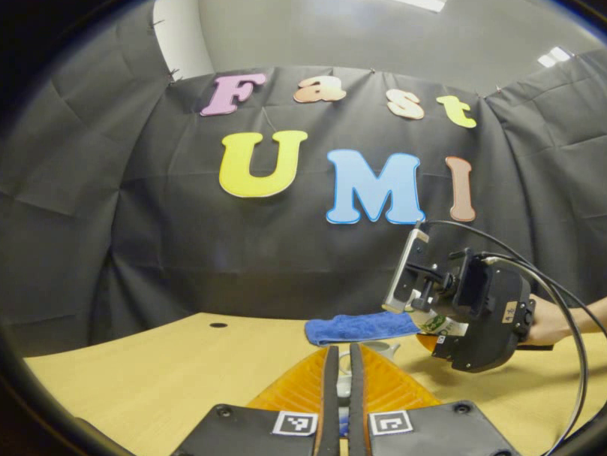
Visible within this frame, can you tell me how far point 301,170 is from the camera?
89.7 centimetres

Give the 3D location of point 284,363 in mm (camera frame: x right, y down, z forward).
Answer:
(-49, 299, 406)

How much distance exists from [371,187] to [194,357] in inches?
32.54

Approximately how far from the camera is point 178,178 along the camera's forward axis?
86.5 cm

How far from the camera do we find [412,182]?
2.848 ft

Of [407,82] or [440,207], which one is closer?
[440,207]

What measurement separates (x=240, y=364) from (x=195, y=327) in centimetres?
32.2

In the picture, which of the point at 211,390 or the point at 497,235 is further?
the point at 497,235

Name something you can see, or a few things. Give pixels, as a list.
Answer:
- teapot lid (344, 383)

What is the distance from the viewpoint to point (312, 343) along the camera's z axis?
0.537m

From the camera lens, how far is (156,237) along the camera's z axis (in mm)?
807

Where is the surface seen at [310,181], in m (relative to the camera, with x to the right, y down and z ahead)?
(0.021, -0.196, 0.886)

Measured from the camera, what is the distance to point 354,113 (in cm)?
94.8

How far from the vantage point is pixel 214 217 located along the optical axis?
2.807 ft

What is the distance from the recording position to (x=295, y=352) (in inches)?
18.67

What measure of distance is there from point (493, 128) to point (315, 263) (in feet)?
4.064

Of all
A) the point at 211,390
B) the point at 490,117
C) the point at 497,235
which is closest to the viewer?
the point at 211,390

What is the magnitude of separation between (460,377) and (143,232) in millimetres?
1063
